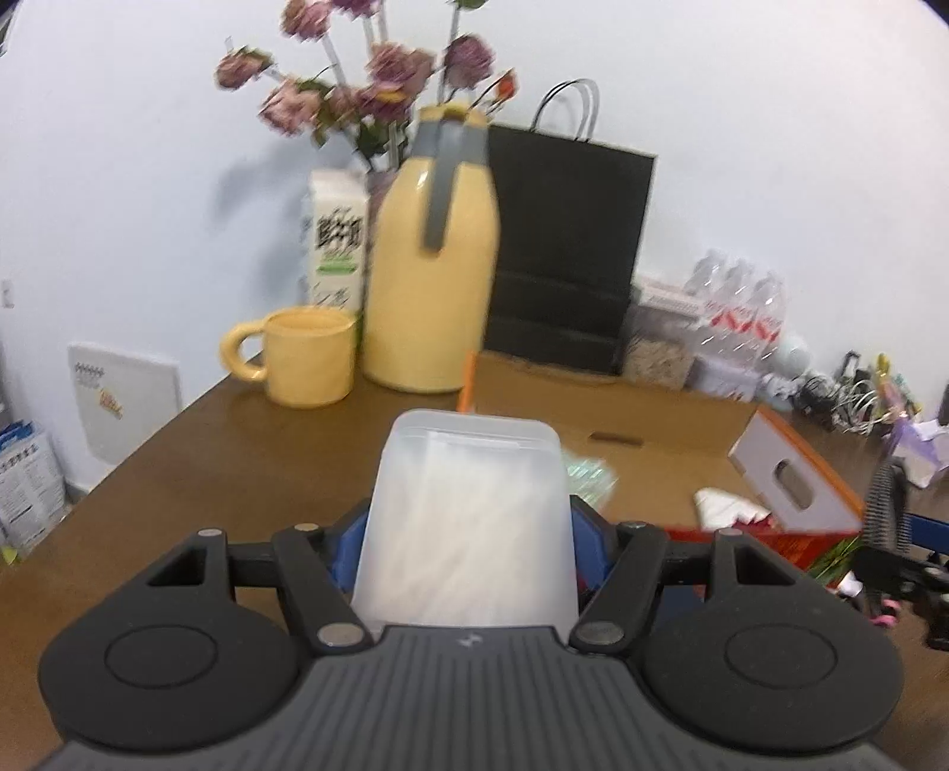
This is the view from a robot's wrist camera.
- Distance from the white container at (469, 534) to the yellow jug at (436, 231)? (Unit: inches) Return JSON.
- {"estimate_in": 13.4}
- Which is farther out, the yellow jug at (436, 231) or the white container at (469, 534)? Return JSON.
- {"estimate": "yellow jug"}
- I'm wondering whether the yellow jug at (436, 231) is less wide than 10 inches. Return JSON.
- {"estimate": true}
